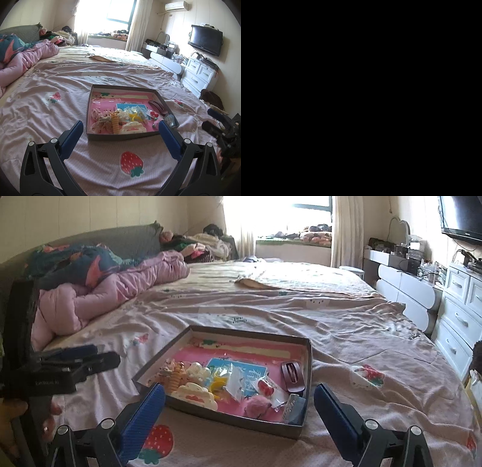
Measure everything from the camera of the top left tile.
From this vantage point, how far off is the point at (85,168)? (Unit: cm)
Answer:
~14.5cm
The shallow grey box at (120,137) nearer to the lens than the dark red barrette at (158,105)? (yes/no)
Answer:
yes
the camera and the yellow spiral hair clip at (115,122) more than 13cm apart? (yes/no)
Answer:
yes
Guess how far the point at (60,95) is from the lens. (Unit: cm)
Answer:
~31.6cm
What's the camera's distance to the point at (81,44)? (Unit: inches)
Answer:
~83.3in
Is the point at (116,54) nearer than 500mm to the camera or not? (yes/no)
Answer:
no
